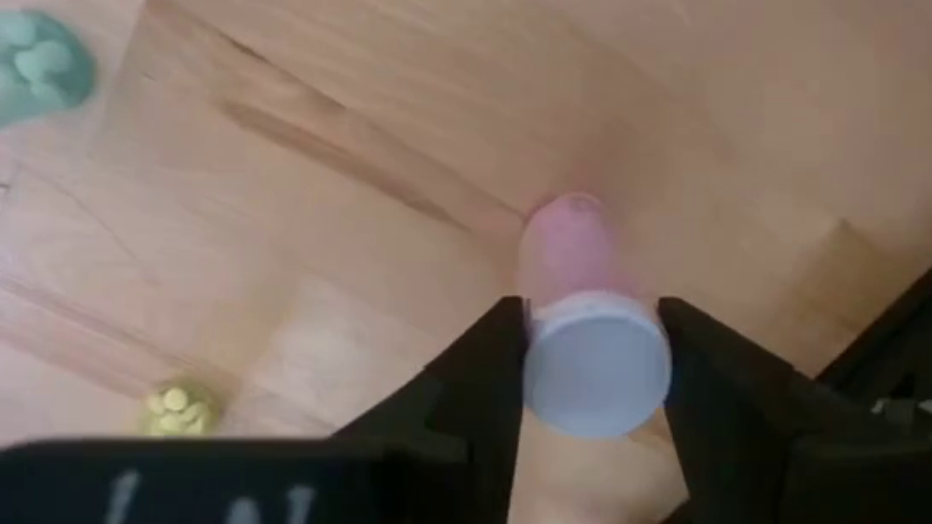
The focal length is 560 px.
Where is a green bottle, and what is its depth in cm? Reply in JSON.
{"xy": [46, 64], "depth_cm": 12.6}
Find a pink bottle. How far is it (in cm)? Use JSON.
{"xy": [598, 366], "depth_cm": 9.3}
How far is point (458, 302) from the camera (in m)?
0.161
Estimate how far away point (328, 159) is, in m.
0.143
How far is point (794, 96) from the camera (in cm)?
13.8
